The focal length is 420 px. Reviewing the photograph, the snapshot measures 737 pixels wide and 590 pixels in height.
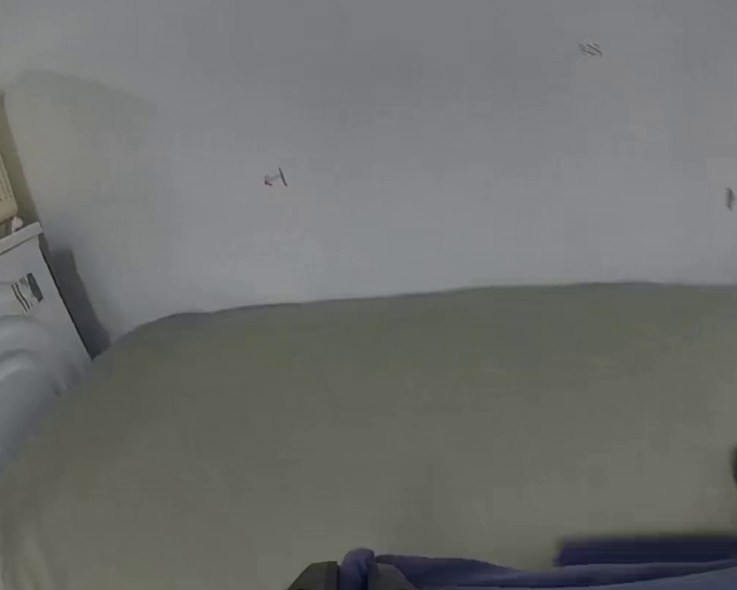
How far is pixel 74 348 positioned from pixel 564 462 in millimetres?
1078

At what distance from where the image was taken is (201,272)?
0.946 m

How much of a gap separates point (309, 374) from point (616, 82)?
78.7cm

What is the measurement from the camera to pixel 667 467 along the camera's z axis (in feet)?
1.068

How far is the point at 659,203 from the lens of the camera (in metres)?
0.740

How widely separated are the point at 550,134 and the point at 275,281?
0.650 meters

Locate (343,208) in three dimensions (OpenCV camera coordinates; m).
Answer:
(-0.049, -0.178, 0.852)

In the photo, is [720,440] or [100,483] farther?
[100,483]

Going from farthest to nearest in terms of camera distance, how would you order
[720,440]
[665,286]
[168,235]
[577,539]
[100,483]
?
[168,235] > [665,286] > [100,483] > [720,440] > [577,539]

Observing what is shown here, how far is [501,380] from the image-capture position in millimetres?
512

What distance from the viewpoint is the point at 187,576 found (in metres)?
0.294

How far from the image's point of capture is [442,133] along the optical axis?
769 mm

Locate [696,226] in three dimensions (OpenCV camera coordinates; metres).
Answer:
(0.701, -0.193, 0.738)

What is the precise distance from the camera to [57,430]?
567mm

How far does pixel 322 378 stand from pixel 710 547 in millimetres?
512

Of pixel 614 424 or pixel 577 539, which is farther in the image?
pixel 614 424

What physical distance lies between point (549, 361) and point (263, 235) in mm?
631

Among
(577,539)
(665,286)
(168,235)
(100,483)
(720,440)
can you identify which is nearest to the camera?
(577,539)

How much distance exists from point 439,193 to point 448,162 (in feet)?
0.215

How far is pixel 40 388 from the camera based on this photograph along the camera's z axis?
756 millimetres

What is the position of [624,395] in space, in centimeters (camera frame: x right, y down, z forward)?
(31.5, 10.7, 44.3)

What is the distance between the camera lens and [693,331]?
0.553 m

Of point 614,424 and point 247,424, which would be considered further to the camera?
point 247,424
